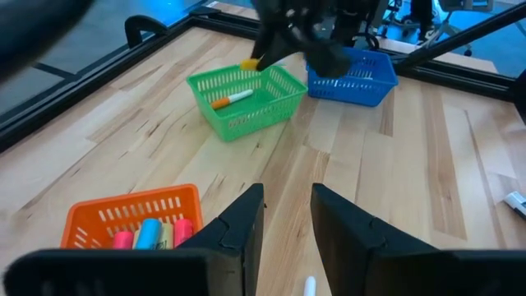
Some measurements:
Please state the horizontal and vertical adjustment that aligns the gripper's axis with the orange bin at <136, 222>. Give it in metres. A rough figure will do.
left: 0.14 metres, then down: 0.10 metres
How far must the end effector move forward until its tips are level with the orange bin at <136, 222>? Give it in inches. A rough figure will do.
5 inches
